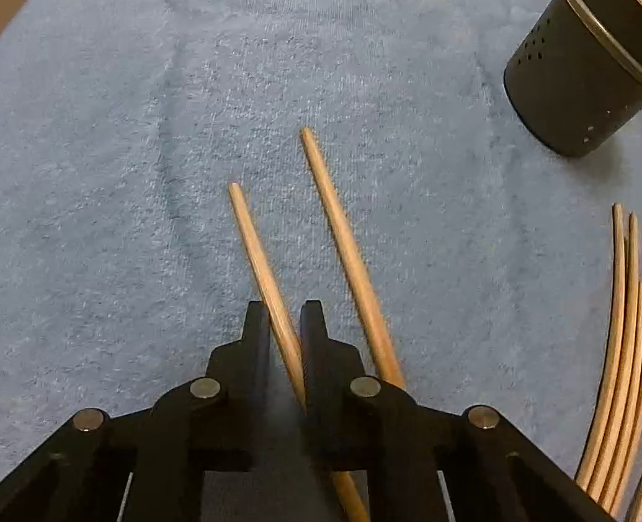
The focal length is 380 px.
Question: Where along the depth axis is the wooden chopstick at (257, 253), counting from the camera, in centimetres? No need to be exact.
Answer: From the viewpoint of this photo, the wooden chopstick at (257, 253) is 14 centimetres away.

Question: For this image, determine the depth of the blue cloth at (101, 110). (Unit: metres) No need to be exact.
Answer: The camera is separated from the blue cloth at (101, 110) by 0.14 metres.

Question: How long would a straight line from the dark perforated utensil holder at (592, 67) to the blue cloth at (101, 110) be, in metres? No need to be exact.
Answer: Straight-line distance, the dark perforated utensil holder at (592, 67) to the blue cloth at (101, 110): 0.23 metres.

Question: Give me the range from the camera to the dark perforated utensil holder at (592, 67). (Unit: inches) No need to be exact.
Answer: Relative to the camera, the dark perforated utensil holder at (592, 67) sits at a depth of 5 inches.

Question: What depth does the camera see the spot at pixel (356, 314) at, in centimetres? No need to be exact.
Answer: From the viewpoint of this photo, the spot at pixel (356, 314) is 14 centimetres away.

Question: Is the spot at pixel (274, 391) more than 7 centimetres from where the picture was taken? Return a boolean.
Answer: True

